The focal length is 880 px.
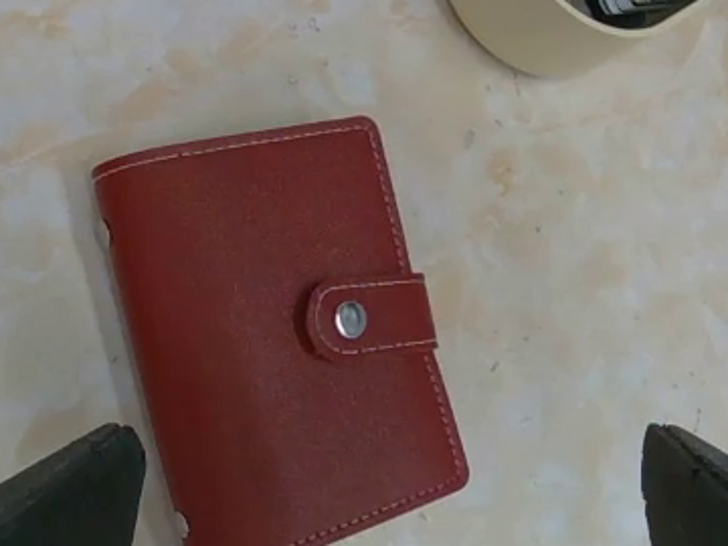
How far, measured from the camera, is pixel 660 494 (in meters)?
0.136

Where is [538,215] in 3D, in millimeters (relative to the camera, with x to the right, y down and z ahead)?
(57, -18, 284)

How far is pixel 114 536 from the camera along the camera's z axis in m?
0.134

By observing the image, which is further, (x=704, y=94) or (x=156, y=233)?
(x=704, y=94)

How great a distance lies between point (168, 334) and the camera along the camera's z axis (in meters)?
0.208

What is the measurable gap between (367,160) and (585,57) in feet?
0.272

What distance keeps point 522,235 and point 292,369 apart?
0.100 m

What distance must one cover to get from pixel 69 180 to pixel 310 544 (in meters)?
0.109

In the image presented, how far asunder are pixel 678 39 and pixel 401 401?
0.187 m

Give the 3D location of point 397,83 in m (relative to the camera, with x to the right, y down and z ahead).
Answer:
(0.010, -0.057, 0.270)

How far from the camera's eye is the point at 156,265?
0.210 meters

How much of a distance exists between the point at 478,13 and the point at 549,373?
11.3cm

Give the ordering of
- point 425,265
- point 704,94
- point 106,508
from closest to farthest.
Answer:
point 106,508, point 425,265, point 704,94

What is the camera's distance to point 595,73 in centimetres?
30.6

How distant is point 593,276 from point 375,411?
0.104 metres

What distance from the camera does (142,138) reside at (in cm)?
23.3

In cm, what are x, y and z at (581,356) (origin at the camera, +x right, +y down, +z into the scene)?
(7.1, 2.8, 28.2)

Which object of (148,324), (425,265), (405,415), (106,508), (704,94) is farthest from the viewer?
(704,94)

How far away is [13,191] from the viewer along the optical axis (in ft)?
0.712

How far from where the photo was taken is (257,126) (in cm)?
24.8

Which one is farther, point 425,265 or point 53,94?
point 425,265

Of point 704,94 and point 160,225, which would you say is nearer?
point 160,225

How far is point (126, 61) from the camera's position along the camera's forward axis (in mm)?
235
